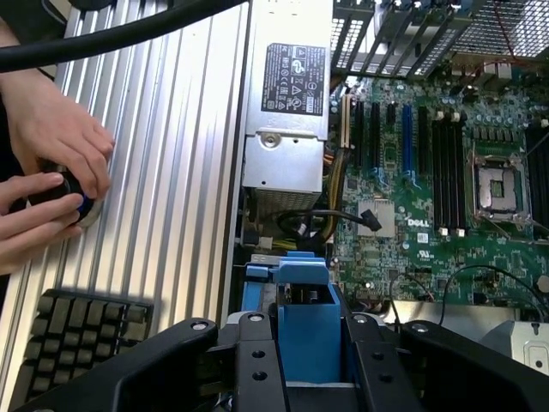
Pick the nearer of the point at 284,175 and the point at 195,140. Tell me briefly. Going with the point at 284,175.
Could you estimate how far the point at 138,223 is from the camera? Tell me briefly. The camera is 42.6 cm from the point at 138,223.
Find the distance between the point at 195,140 and the point at 413,280. Tell me briefly. Around 32.6 cm, point to point.
From where the camera sits, does the point at 413,280 lie nearer than the point at 195,371? Write 1 for yes and 0 for no. 0
what depth is the point at 349,177 at
Tell me briefly. 42.2 cm from the camera.
depth of the point at 159,154
Tell me briefly. The camera is 44.3 cm from the point at 159,154.
Now find how far the point at 138,223 is from the point at 349,177. Tell me briefly. Looks like 27.2 cm.
